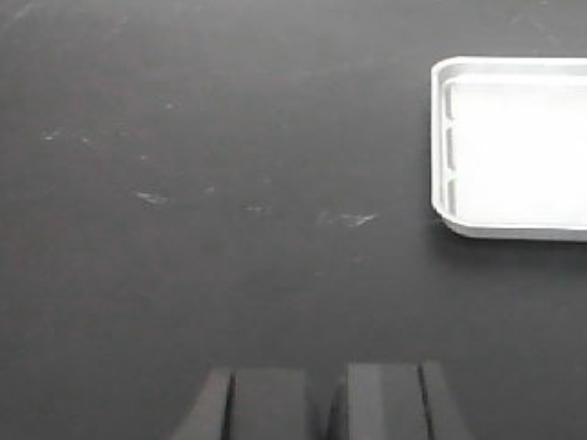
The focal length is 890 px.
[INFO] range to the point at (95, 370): 13 inches
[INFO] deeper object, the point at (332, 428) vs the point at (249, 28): the point at (249, 28)
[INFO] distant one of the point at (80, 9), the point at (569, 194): the point at (80, 9)
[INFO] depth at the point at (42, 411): 13 inches
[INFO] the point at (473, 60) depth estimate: 20 inches
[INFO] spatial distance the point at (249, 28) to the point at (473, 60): 6 inches
